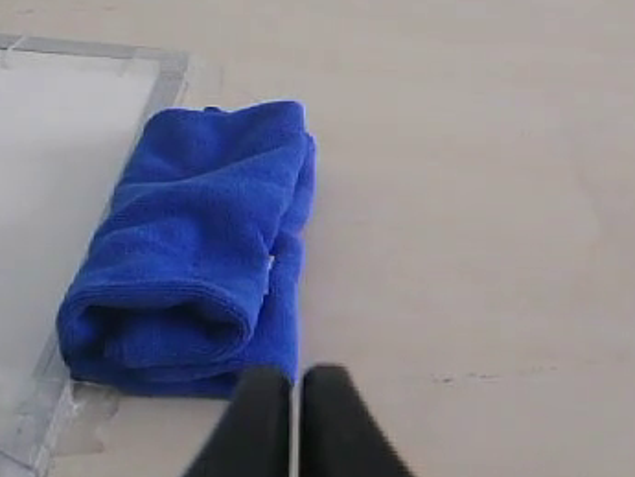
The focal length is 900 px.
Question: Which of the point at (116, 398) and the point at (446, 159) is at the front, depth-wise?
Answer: point at (116, 398)

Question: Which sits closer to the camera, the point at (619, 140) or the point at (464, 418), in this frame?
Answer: point at (464, 418)

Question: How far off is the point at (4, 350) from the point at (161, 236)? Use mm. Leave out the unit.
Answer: 72

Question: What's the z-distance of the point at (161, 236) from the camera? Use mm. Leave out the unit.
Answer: 352

